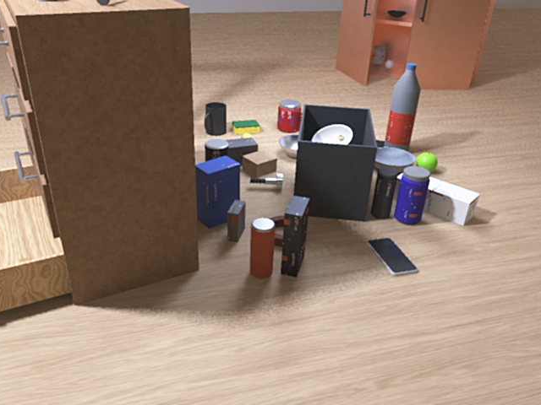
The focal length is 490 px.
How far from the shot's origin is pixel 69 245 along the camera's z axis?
36.64 inches

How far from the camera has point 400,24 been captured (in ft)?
8.252

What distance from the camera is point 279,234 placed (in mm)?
1221

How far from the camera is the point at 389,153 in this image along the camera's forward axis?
1.685m

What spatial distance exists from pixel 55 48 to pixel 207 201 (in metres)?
0.560

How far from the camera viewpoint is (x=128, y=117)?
2.866 ft

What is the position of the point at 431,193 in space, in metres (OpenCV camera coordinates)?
(0.447, -0.025, 1.372)

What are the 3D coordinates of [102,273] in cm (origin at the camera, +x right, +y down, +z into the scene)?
(-34.6, 14.8, 99.7)

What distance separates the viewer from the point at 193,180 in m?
1.003

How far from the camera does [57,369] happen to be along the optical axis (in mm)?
857

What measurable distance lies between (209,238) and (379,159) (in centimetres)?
72.6

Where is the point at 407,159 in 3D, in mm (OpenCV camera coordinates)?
(457, -143, 1652)

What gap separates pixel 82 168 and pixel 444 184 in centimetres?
98.6

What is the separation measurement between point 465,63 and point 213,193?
5.724ft

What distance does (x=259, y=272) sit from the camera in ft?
3.575

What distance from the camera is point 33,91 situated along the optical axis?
77.6 cm
